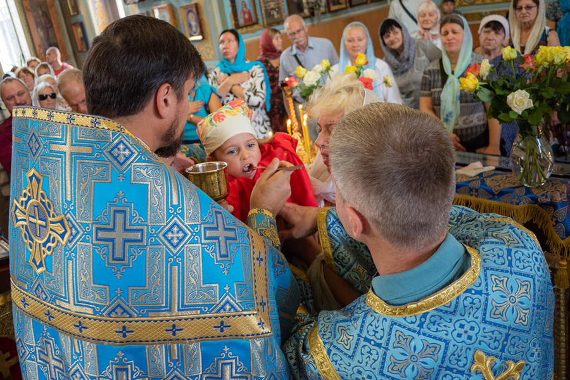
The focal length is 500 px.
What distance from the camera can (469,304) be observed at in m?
1.16

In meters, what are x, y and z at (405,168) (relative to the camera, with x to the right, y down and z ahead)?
(0.26, -0.05, 1.10)

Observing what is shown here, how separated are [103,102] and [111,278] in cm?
50

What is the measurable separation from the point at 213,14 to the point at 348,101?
6.90 metres

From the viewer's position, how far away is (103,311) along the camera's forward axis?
125 centimetres

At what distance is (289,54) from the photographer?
6375 mm

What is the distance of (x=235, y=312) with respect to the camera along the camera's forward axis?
1.26m

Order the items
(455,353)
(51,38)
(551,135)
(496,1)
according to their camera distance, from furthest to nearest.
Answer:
1. (51,38)
2. (496,1)
3. (551,135)
4. (455,353)

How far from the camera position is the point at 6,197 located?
3.85m

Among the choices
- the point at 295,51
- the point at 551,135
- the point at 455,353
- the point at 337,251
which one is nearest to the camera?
the point at 455,353

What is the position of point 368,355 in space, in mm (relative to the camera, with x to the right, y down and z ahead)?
(195, 387, 1179)

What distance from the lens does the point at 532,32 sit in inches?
167

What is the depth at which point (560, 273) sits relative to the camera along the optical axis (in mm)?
2477

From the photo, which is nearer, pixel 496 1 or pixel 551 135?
pixel 551 135

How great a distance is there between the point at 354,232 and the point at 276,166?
666 millimetres

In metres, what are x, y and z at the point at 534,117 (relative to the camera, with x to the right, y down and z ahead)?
(1.25, -0.36, 2.52)

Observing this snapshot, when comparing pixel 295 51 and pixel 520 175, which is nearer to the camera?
pixel 520 175

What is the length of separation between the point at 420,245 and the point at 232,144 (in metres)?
1.31

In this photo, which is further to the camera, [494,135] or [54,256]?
[494,135]

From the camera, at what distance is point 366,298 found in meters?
1.25

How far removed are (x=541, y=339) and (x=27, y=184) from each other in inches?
54.4

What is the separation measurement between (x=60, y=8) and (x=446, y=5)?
644cm

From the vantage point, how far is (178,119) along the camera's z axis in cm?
147
